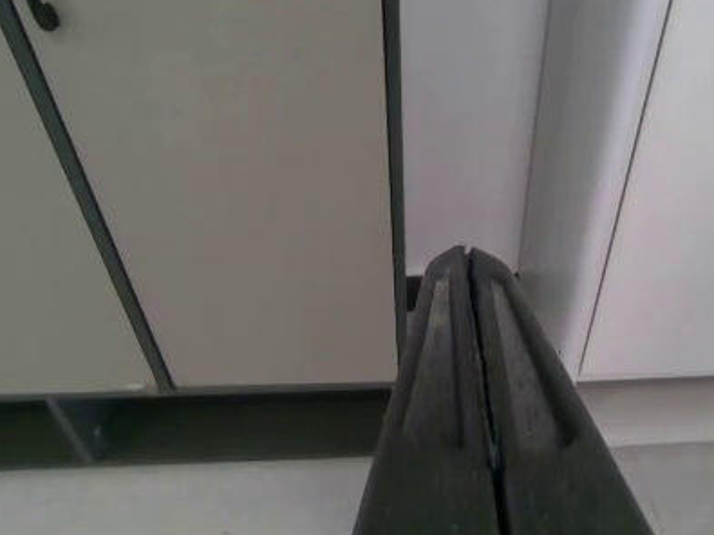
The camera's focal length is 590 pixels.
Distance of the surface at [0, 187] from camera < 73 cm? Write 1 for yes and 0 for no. 1
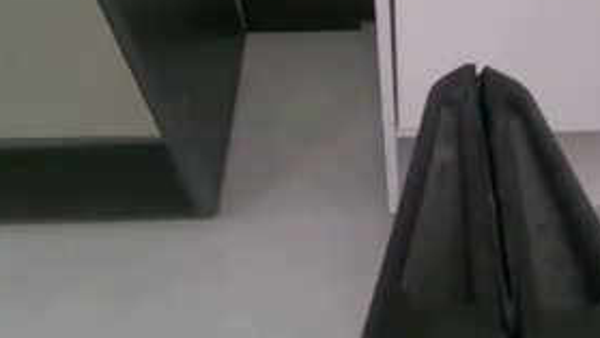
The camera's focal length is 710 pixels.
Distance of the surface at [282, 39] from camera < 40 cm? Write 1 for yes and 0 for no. 0
